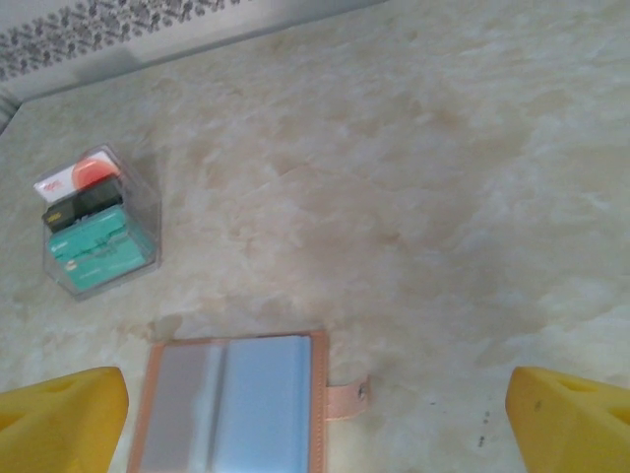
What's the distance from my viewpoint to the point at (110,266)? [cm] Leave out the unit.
39.1
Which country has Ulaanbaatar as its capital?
Mongolia
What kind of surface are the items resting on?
They are on a beige, marble-patterned surface.
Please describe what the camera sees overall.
A clear plastic container holding a few small colourful packs or cards sits toward the left. Below it is an open tan-edged item with grey and light blue panels and a strap with a snap. Two yellow gripper fingers show at the lower left and right edges.
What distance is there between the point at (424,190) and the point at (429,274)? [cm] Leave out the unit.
7.7
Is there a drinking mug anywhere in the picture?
No, there is no mug in view.
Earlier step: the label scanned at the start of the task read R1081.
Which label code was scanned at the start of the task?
R1081
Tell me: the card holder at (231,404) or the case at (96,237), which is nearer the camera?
card holder
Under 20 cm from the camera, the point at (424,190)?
no
